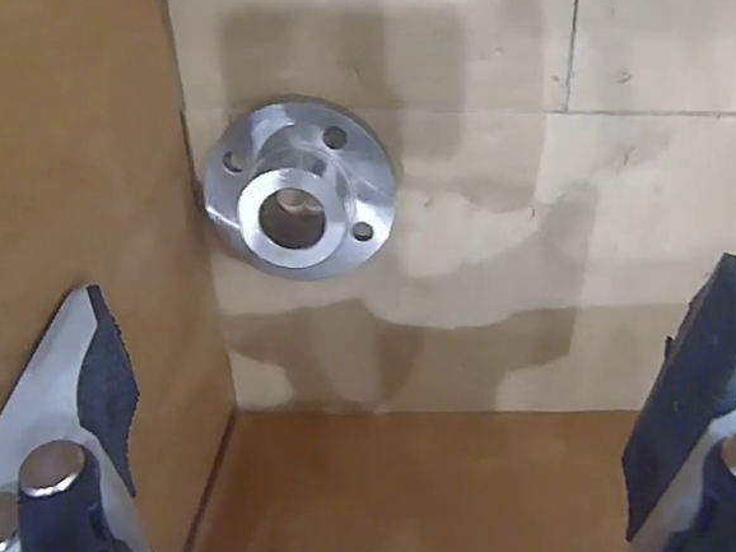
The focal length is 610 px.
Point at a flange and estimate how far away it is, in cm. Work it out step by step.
Position in the image: (282, 171)
Edges: (204, 189), (395, 189)
Size in pixels = 395 − 204 = 191 px
True size ≈ 6.1 cm
Distance from the camera = focal length × true size ÷ size in pixels = 610 × 6.1 ÷ 191 = 19.5 cm
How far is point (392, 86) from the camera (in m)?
0.188
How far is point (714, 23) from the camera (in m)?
0.177
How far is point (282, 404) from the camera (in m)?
0.248
